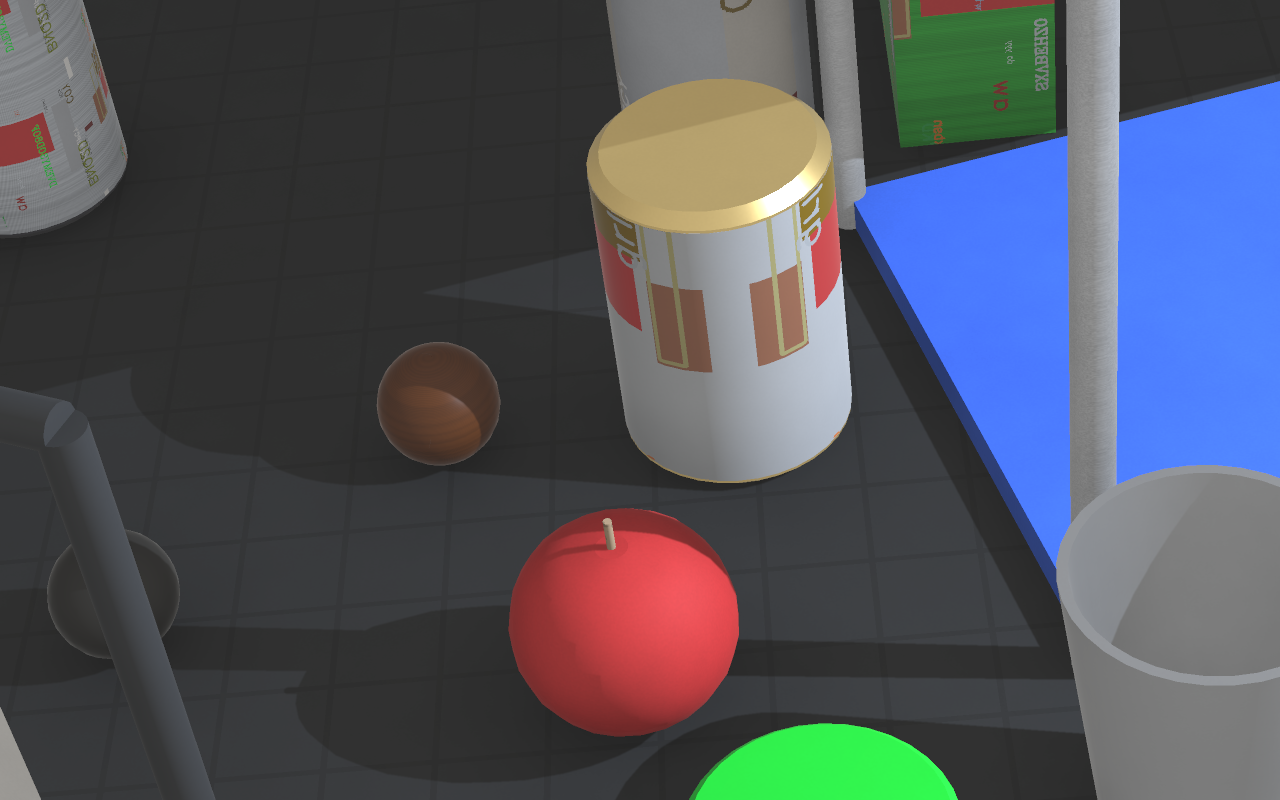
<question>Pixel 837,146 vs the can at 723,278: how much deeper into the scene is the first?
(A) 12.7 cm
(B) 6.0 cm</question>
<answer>(A) 12.7 cm</answer>
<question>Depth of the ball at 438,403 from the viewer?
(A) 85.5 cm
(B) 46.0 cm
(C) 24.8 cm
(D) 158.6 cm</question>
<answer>(A) 85.5 cm</answer>
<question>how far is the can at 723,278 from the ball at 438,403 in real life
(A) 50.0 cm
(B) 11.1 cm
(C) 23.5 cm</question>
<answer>(B) 11.1 cm</answer>
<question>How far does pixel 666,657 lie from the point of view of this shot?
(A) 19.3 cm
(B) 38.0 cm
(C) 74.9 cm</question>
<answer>(C) 74.9 cm</answer>
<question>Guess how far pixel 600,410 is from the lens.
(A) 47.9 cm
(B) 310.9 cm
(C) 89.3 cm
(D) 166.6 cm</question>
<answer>(C) 89.3 cm</answer>
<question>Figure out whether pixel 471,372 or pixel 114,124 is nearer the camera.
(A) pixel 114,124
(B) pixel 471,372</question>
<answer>(B) pixel 471,372</answer>
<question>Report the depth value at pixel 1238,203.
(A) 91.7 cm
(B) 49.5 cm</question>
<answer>(A) 91.7 cm</answer>
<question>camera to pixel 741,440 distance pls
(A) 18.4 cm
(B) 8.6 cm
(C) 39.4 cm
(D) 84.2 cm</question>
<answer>(D) 84.2 cm</answer>
